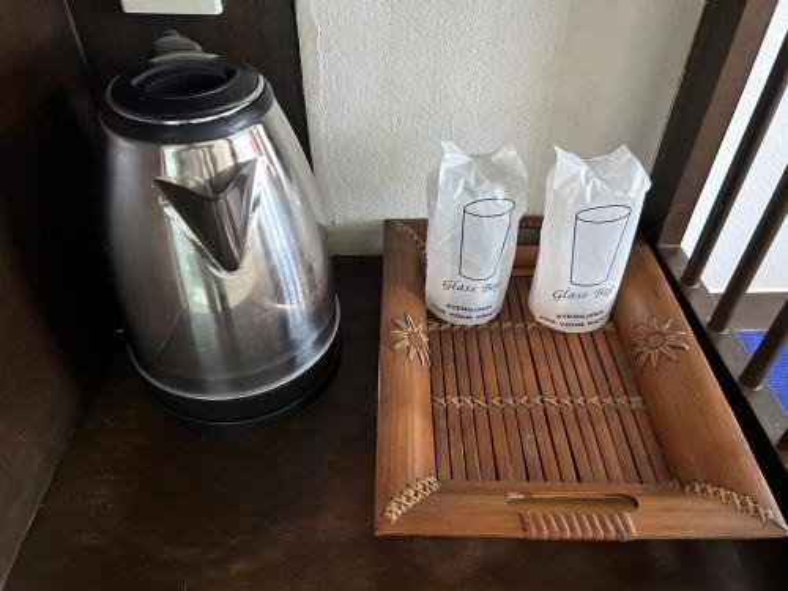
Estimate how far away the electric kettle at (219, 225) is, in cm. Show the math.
Edges: (177, 31), (242, 421)
Real size ≈ 33.2 cm
Size in pixels = √((242 - 177)² + (421 - 31)²) = 395 px
Focal length ≈ 610 px
Distance from the camera = focal length × real size / size in pixels = 610 × 33.2 / 395 = 51.3 cm
